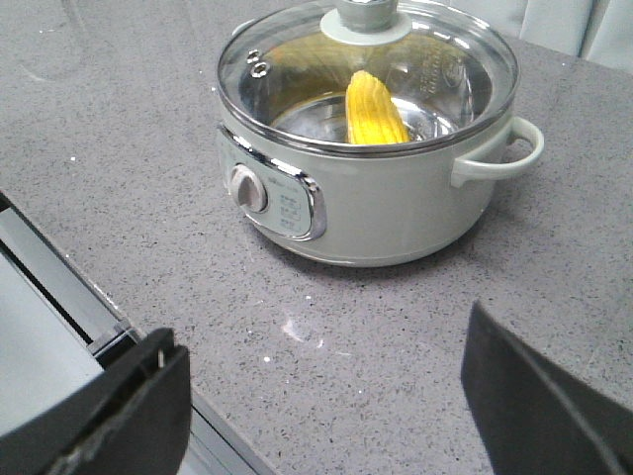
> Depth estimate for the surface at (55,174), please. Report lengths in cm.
The depth is 52.8 cm.
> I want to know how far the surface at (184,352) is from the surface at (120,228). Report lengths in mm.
Just about 388 mm.
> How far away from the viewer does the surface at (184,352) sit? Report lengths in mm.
Maybe 115 mm.
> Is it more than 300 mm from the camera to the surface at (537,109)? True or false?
true
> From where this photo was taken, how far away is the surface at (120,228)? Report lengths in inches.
18.5 in.
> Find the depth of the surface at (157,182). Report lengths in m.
I'd estimate 0.513 m.
